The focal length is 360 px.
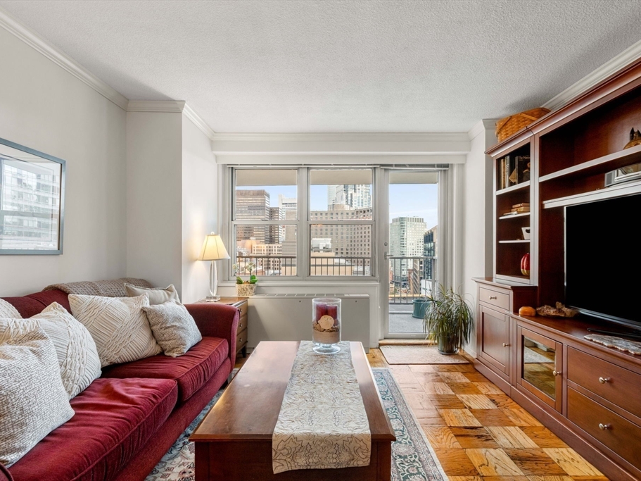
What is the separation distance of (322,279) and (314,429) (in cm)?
311

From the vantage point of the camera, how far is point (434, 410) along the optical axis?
2539 millimetres

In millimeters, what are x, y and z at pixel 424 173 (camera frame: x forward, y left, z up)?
(4427, -1296, 832)

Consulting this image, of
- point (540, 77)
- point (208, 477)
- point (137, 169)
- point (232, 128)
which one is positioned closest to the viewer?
point (208, 477)

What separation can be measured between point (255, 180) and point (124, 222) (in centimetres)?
166

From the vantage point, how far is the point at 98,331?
6.66 feet

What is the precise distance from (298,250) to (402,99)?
7.00 ft

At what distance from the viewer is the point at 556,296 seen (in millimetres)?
2709

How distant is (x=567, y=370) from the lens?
6.93ft

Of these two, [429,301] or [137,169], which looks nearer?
[137,169]

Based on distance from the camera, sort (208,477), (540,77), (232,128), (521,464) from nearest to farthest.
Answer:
1. (208,477)
2. (521,464)
3. (540,77)
4. (232,128)

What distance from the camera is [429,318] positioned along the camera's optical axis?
390cm

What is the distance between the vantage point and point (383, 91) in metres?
2.97

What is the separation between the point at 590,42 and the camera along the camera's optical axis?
2237 mm

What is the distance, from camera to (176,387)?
1.91 meters

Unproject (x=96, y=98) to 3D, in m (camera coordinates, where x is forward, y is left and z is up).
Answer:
(2.88, 1.81, 1.14)

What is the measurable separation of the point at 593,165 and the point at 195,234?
330 centimetres

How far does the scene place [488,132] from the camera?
3.62 m

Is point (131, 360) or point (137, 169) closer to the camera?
point (131, 360)

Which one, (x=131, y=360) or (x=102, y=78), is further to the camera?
(x=102, y=78)

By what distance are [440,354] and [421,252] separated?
4.05ft

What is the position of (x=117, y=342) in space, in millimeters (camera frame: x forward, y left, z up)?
(2071, 1173, -590)

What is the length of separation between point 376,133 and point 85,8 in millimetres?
2837
